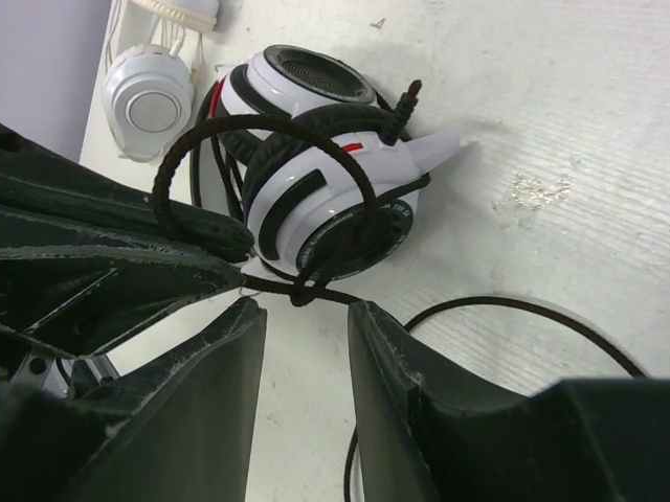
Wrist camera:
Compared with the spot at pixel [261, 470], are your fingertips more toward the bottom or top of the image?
Top.

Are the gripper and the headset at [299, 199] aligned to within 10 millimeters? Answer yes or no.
No.

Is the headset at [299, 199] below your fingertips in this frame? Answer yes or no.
No.

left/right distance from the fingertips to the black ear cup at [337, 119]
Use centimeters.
Right 1.4 centimeters.

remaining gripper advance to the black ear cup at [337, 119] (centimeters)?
About 9.9 centimeters.

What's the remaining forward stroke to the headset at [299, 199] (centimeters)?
About 7.2 centimeters.

